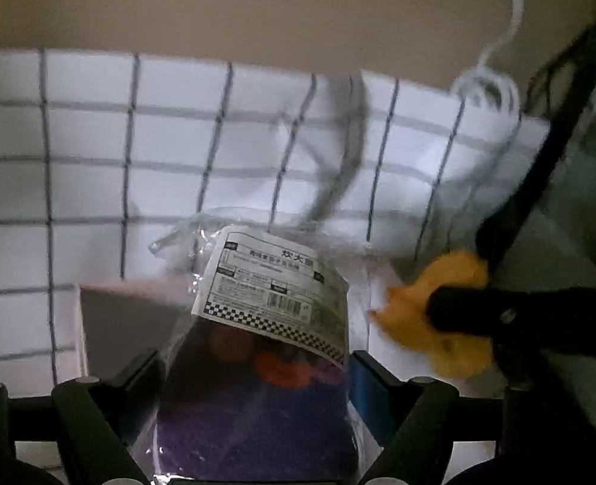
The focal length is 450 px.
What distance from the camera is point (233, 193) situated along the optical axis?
0.281m

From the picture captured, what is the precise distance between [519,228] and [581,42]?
0.210 m

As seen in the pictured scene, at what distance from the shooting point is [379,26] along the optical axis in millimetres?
266

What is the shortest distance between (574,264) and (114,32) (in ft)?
1.125

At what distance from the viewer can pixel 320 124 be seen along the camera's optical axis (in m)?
0.268

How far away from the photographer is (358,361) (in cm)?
13.0

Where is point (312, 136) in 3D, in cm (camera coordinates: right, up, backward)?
(0.9, 6.5, -27.2)

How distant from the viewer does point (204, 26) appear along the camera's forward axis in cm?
22.4

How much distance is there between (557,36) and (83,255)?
0.424 m

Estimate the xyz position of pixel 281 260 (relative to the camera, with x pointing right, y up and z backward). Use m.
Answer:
(-0.006, -0.006, -0.153)

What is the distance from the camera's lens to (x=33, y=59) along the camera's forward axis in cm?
18.3

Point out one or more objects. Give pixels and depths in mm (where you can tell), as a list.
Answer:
- clear plastic packet [271,335]
- flat grey card [127,317]: 213 mm

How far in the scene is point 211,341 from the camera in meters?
0.126

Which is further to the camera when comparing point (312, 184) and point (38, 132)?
point (312, 184)

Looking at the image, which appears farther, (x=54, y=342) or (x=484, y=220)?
(x=484, y=220)

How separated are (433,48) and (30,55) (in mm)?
261

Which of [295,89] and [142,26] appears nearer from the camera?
[142,26]

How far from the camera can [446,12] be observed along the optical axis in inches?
10.88
